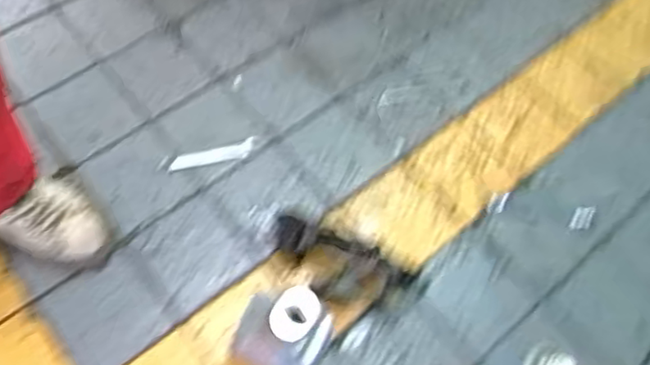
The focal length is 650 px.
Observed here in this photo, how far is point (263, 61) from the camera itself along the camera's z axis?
1208 mm

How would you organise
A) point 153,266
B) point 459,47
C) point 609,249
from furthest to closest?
point 459,47
point 609,249
point 153,266

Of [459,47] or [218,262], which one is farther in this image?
[459,47]

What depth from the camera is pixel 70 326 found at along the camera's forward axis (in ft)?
2.983

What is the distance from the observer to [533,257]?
1119mm

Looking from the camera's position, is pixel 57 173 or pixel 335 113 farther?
pixel 335 113

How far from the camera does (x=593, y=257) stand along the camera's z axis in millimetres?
1117

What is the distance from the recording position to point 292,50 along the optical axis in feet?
4.011

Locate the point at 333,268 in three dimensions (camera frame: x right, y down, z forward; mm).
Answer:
(8, 128, 1002)

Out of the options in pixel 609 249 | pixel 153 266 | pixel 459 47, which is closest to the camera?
pixel 153 266

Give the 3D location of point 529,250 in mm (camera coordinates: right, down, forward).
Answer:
(324, 107, 1124)

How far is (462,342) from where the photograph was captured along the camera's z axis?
3.356 feet

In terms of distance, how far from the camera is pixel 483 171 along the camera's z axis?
1209mm

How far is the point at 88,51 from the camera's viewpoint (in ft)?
3.708

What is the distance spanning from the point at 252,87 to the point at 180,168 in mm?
220

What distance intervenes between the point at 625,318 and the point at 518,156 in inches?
11.79

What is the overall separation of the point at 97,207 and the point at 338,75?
1.649 feet

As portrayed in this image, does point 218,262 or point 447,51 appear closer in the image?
point 218,262

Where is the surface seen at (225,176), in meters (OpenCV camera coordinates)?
(-0.168, -0.011, 1.078)

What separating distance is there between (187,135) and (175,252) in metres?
0.200

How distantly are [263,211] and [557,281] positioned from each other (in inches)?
18.65

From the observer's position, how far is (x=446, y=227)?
3.757 ft

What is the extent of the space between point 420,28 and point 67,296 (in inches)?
31.96
